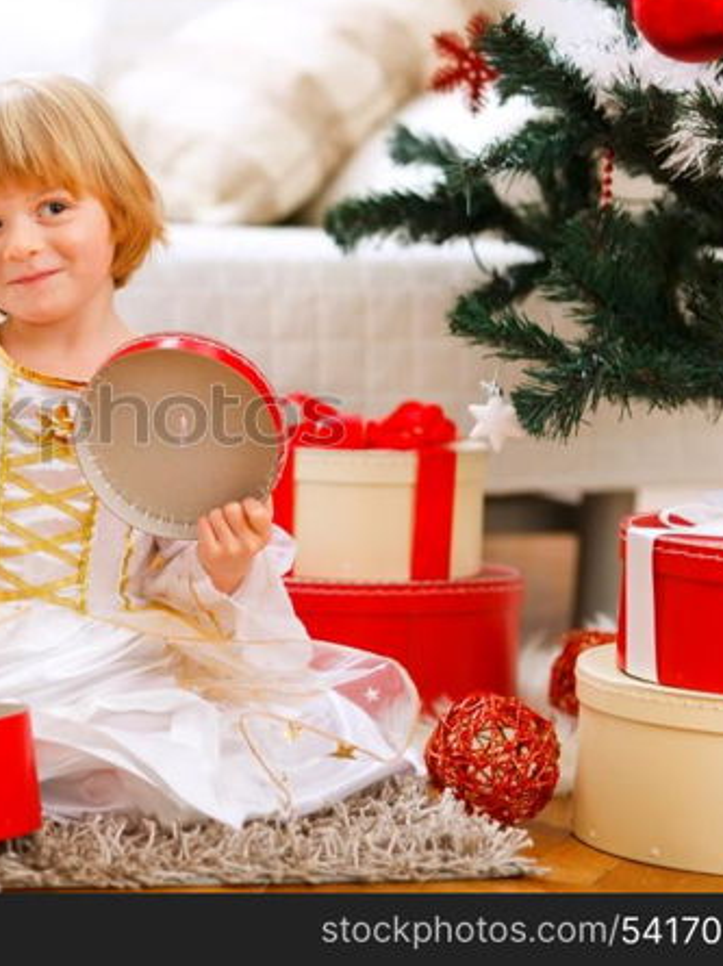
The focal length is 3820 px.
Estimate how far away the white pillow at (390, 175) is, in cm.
351.5
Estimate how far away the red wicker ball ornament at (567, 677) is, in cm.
314.1
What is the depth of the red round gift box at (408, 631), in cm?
310.5
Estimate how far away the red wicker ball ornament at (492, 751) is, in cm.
278.8
